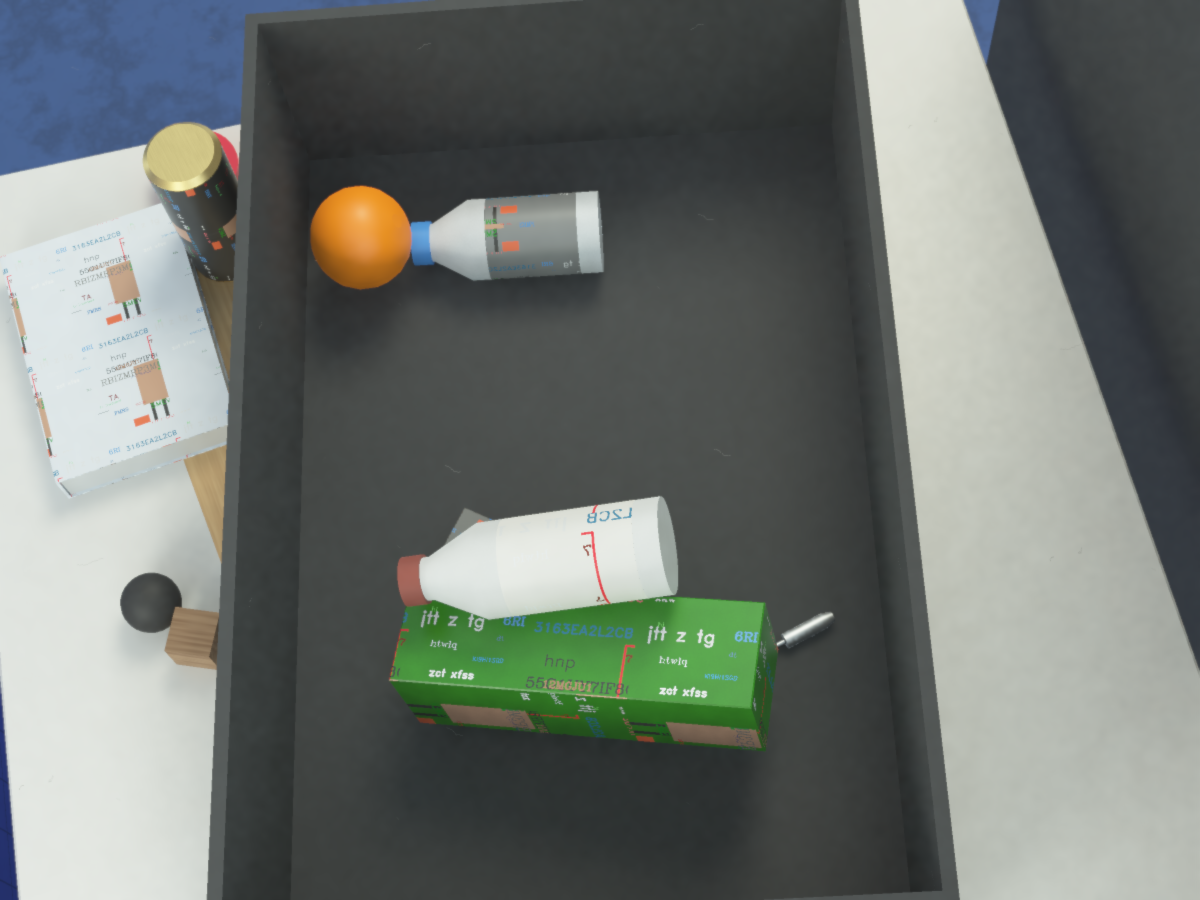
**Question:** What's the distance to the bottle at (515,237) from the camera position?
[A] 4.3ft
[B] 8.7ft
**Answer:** A

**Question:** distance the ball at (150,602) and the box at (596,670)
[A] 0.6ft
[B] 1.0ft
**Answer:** B

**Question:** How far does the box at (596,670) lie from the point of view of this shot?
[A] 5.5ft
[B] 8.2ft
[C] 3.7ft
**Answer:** C

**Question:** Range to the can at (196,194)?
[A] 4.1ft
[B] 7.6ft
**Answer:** A

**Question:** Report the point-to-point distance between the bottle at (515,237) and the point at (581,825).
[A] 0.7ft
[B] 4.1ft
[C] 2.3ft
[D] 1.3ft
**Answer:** D

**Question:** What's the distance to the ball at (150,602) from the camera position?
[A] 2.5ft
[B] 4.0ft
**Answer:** B

